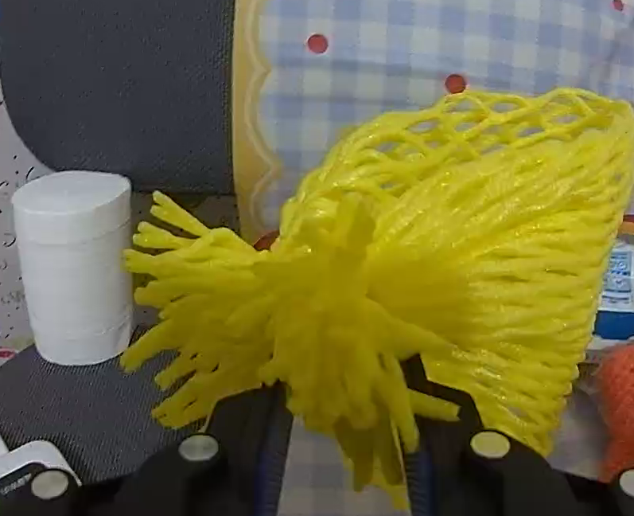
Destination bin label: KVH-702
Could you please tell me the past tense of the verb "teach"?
Taught
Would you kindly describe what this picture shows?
A black gripper is at a bunched yellow foam net, with a white cylindrical container to the left and a blue and white checked fabric behind.
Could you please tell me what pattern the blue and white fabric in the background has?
Checks with red dots
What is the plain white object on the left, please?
It is a white cylindrical container with a lid.
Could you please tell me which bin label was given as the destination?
KVH-702
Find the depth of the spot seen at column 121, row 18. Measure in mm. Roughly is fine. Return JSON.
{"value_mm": 252}
